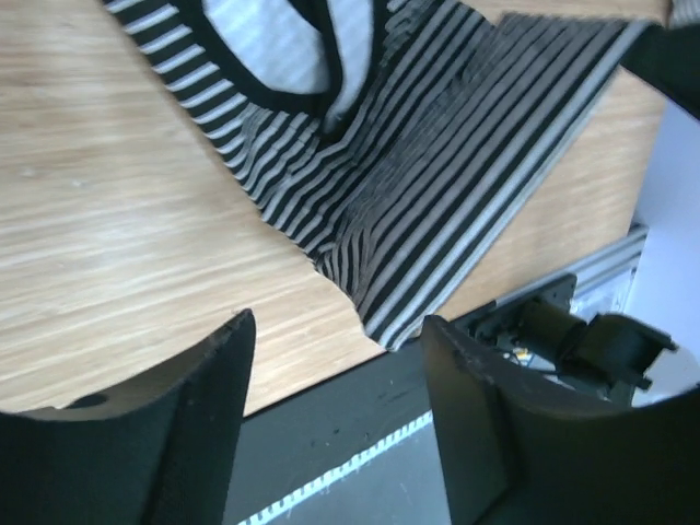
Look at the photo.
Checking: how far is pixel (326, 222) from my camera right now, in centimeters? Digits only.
26.9
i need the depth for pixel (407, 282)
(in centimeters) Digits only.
19.3
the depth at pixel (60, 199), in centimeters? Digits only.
21.1
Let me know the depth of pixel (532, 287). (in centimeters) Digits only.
52.0
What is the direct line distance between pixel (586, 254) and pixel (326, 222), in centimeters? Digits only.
45.6
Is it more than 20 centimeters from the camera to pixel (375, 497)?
yes
